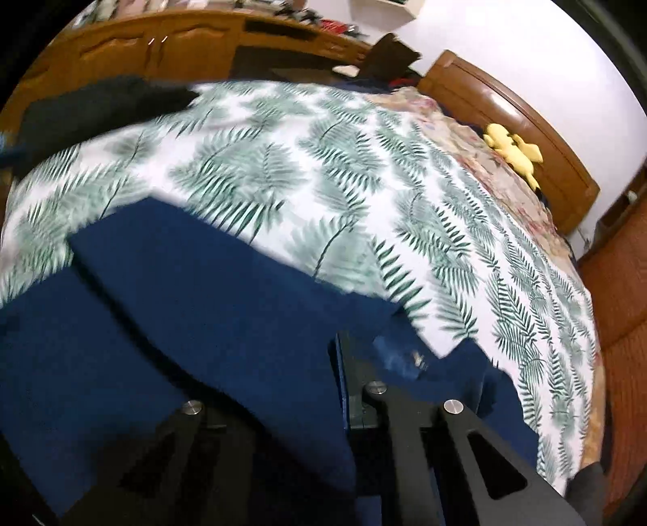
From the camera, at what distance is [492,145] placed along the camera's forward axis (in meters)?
1.044

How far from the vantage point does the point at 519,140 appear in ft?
3.217

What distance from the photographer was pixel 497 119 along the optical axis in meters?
1.016

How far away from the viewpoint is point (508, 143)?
996 mm

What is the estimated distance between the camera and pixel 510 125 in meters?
0.986

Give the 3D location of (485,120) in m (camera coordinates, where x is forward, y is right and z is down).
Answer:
(1.061, 0.967, -0.868)

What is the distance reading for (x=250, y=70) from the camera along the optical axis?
2.765 ft

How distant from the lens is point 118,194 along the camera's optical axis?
0.172m

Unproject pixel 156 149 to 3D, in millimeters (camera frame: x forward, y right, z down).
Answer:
(225, -194, -138)

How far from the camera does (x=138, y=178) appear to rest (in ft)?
0.630

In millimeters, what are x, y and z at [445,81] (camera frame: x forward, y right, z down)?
(1089, 758, -1137)

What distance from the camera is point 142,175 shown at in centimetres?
19.6
